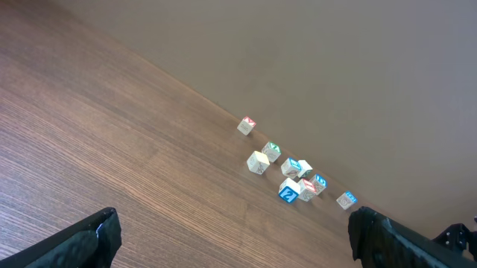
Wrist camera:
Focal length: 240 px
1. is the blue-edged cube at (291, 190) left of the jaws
no
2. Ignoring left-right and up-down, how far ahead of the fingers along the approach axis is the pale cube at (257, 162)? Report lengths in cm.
32.2 cm
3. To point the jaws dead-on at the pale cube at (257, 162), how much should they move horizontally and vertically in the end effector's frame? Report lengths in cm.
right 3.6 cm, then down 18.0 cm
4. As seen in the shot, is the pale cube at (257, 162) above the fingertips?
yes
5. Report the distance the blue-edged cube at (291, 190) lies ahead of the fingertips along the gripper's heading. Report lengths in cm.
28.8 cm
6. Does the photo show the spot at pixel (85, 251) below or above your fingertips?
below
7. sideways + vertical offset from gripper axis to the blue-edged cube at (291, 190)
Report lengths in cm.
right 9.8 cm, then down 21.9 cm
